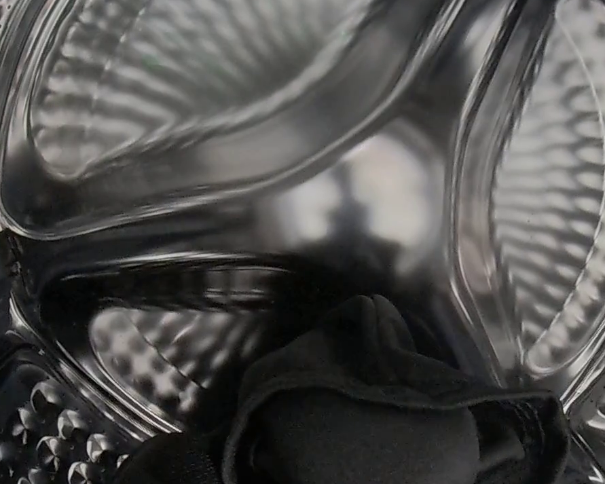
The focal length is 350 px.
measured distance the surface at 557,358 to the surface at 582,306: 5 cm.
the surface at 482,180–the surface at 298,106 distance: 10 cm.
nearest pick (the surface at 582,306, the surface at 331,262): The surface at 331,262.
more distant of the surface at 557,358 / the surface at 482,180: The surface at 557,358.
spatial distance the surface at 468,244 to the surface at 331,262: 8 cm.
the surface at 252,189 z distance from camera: 18 cm.
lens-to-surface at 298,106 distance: 17 cm.
